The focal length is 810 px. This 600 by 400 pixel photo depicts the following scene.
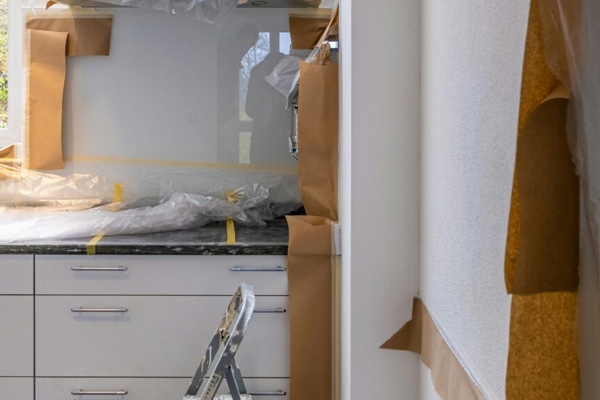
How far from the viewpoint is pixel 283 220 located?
2.88 m

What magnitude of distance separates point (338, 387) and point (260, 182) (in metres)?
0.83

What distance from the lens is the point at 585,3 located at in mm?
711

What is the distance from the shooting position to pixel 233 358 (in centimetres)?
216

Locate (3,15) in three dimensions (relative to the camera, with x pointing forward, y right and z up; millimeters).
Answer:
(3083, -1180, 729)

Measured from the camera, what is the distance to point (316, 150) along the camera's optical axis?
8.10 feet

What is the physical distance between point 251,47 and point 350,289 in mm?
1223

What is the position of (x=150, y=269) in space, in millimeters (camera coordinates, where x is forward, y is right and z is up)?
(2436, -454, -207)

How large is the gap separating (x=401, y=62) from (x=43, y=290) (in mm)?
1270

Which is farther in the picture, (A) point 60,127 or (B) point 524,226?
(A) point 60,127

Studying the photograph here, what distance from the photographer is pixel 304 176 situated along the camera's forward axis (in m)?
2.49

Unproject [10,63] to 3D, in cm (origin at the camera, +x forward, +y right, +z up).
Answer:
(304, -113, 53)

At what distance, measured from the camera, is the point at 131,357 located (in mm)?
2452

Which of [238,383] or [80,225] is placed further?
[80,225]

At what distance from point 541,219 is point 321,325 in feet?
5.62

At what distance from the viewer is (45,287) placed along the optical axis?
2.41 m

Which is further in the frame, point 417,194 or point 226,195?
point 226,195

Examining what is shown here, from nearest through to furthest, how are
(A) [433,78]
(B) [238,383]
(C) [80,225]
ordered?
(A) [433,78] → (B) [238,383] → (C) [80,225]

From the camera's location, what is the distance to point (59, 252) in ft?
7.85

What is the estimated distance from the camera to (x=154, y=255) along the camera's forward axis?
2.43 meters

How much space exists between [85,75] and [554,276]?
7.90 feet

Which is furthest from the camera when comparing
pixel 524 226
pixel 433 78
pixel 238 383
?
pixel 238 383

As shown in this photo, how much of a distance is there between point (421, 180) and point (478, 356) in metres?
0.69
